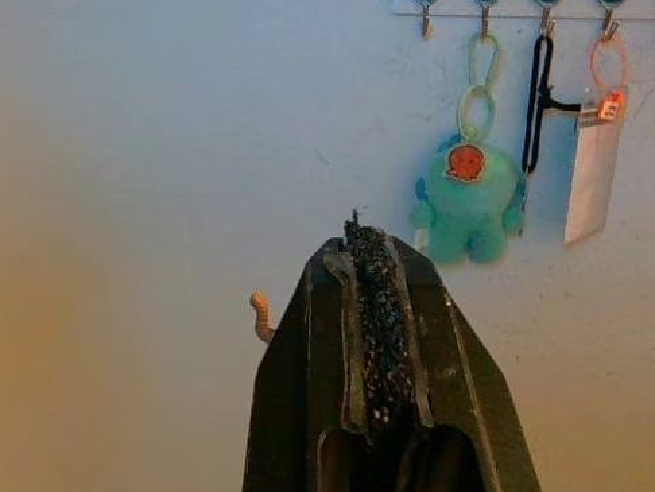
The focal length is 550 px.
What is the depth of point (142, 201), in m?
0.417
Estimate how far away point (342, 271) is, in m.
0.091
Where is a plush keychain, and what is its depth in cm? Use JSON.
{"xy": [471, 190], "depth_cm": 33.7}
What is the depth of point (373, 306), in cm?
8.2
